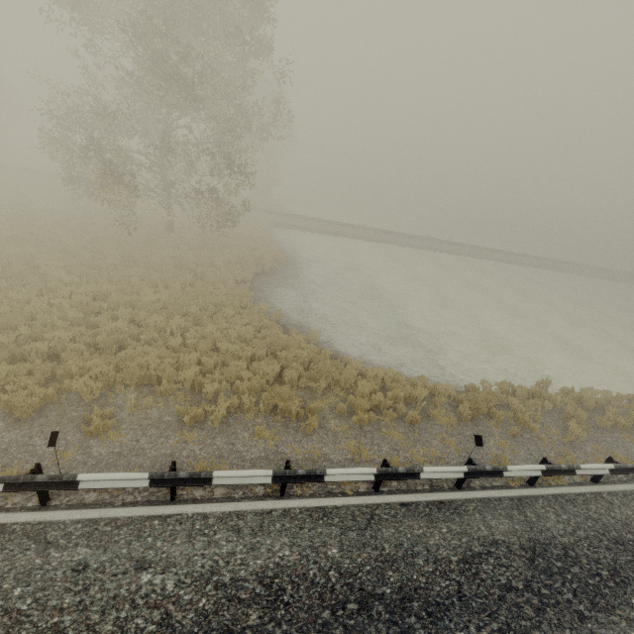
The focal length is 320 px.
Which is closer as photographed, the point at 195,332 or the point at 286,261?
the point at 195,332

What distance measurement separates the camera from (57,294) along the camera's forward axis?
11.3 metres

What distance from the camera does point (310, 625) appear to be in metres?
4.40

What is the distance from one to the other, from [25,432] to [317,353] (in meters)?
7.99

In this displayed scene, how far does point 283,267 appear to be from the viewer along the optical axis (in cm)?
2062

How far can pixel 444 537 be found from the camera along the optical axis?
5934mm

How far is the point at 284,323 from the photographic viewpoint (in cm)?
1358

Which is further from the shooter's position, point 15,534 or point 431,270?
point 431,270

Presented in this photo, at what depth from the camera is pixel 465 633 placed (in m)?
4.63

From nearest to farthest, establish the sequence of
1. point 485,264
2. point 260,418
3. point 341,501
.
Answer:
point 341,501, point 260,418, point 485,264

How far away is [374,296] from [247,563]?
52.6ft

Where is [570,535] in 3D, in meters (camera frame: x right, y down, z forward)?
(5.15, 4.44, 6.45)

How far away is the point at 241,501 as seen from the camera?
5906 millimetres

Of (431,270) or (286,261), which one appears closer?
(286,261)

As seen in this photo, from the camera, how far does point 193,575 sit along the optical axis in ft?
15.4

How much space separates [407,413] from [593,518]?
4.44 m

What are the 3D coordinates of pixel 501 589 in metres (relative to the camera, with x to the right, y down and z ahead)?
(3.07, 4.53, 5.27)

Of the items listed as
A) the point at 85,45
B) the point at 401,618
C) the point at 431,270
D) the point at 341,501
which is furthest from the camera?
the point at 431,270

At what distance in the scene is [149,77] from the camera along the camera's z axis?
45.1 feet

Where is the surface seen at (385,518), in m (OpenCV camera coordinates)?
(1.32, 3.87, 6.08)

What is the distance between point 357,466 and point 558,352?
15879 mm
